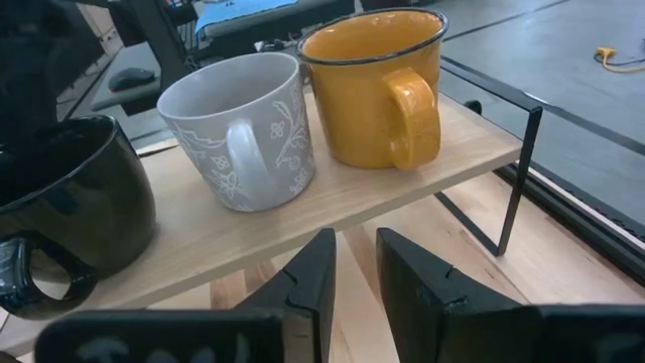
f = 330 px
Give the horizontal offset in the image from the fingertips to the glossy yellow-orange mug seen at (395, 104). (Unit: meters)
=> Right by 0.037 m
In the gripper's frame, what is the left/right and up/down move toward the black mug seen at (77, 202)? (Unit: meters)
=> Left by 0.154 m and down by 0.021 m
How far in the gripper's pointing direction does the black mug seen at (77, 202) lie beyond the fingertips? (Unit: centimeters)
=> 7.7 cm
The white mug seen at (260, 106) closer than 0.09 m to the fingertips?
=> No
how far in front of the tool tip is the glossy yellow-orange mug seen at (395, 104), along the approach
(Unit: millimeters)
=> 123 mm
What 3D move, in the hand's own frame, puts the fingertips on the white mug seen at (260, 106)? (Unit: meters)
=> Left by 0.048 m, up by 0.030 m and forward by 0.103 m
